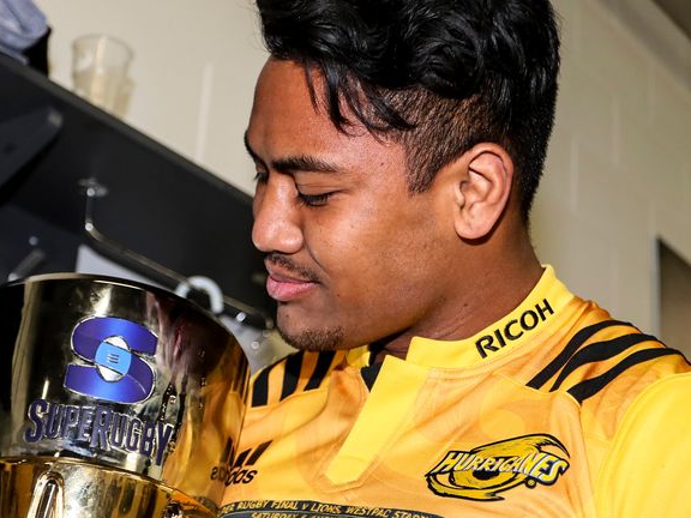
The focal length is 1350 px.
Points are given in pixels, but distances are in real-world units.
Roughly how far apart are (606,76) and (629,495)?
175cm

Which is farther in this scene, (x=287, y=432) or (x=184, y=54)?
(x=184, y=54)

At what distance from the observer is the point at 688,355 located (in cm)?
260

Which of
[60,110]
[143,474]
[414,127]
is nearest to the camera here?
[143,474]

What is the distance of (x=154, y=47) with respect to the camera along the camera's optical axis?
1699mm

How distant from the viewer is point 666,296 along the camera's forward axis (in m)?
2.60

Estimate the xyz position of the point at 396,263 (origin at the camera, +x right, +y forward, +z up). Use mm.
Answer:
(42, 1102, -3)

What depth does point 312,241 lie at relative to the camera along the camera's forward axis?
1.07 meters

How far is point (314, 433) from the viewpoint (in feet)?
3.75

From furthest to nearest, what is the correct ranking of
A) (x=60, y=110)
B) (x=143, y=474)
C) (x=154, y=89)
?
(x=154, y=89)
(x=60, y=110)
(x=143, y=474)

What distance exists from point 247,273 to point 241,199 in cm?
18

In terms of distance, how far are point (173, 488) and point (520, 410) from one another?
28 cm

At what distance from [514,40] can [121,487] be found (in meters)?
0.51

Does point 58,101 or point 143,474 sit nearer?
point 143,474

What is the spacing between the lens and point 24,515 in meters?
0.88

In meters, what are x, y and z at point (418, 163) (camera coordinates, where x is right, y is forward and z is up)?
(0.06, 1.11, 0.08)

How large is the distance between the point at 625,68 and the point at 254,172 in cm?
111

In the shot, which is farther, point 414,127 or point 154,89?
point 154,89

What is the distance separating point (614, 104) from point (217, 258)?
3.94ft

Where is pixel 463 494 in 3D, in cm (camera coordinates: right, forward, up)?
(9, 98, -17)

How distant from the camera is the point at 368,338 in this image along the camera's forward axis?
1.12 m

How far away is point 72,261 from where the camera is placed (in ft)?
5.08

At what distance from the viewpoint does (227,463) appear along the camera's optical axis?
3.32 feet
